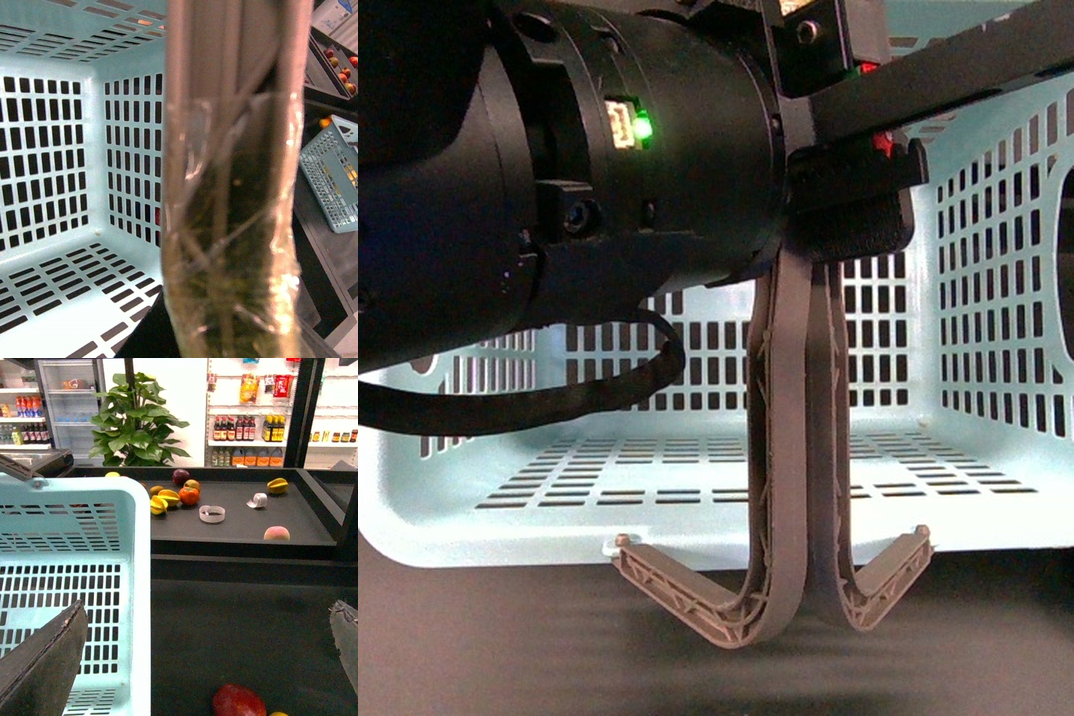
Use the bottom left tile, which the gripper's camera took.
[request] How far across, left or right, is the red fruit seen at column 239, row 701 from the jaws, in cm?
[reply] 8.9cm to the right
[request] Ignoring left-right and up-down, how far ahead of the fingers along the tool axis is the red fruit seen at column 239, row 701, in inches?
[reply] 8.0in
